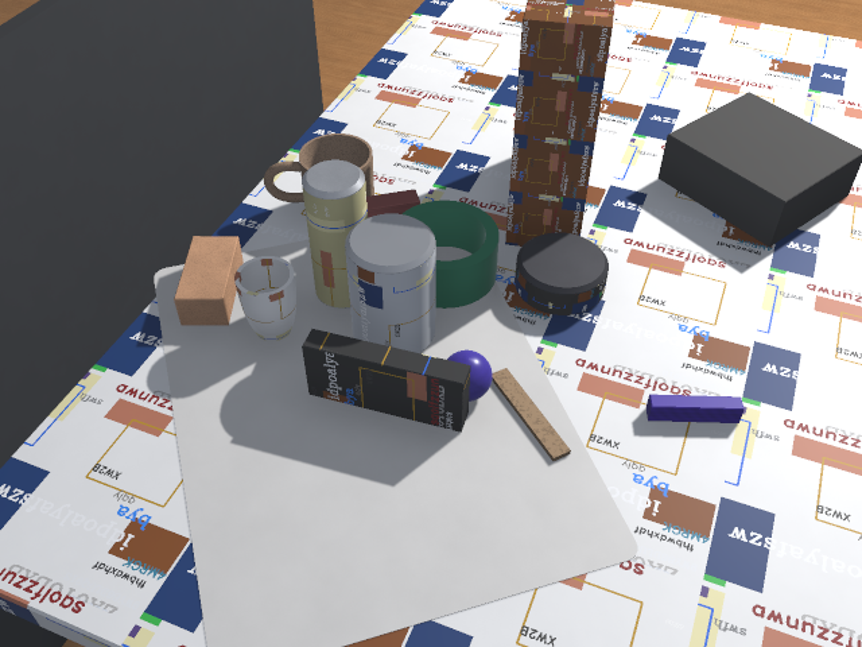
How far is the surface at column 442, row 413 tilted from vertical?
0°

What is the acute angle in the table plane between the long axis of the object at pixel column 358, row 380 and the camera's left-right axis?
17°

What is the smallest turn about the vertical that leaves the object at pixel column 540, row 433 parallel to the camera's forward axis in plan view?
28°

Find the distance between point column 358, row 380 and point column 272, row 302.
104 mm

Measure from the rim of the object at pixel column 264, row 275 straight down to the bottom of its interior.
62 mm

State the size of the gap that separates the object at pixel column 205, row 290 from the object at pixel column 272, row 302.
18 mm

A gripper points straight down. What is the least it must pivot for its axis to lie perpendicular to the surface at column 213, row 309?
90°

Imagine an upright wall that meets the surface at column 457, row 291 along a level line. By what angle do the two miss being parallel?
0°

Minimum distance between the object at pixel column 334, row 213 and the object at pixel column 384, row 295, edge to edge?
9 mm

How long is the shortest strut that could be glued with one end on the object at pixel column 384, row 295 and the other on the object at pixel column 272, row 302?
47 mm

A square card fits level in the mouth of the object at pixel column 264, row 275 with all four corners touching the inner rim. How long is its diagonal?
43 mm

